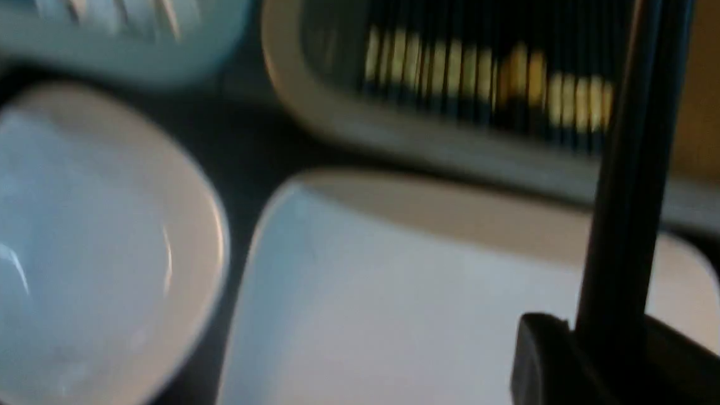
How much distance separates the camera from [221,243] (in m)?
0.259

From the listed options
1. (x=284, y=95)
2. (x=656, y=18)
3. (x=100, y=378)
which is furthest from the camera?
(x=100, y=378)

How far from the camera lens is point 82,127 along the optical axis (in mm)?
263

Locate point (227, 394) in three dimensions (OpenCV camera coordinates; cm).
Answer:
(-6.2, 9.0, 26.7)

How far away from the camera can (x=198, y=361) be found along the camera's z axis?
281mm

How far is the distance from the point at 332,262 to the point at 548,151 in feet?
0.401

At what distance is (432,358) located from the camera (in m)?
0.285

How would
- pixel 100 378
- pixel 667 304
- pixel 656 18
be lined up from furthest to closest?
1. pixel 667 304
2. pixel 100 378
3. pixel 656 18

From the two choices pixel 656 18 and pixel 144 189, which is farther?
pixel 144 189

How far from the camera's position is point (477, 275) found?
28.9 cm

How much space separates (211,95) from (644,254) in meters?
0.220

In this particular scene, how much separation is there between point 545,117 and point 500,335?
111mm

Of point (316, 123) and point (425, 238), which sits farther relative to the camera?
point (425, 238)

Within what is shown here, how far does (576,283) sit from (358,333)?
11.5cm

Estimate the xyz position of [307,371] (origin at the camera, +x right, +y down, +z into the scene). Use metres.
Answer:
(-0.026, 0.084, 0.282)

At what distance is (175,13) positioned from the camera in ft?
0.718

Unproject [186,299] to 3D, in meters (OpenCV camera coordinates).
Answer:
(-0.080, 0.045, 0.266)

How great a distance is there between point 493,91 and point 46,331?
0.796 ft

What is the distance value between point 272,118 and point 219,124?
26 mm

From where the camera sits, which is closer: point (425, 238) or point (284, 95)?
point (284, 95)

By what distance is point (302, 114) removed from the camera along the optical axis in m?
0.205

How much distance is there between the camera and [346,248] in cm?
28.4

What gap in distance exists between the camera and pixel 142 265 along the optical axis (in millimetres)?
280
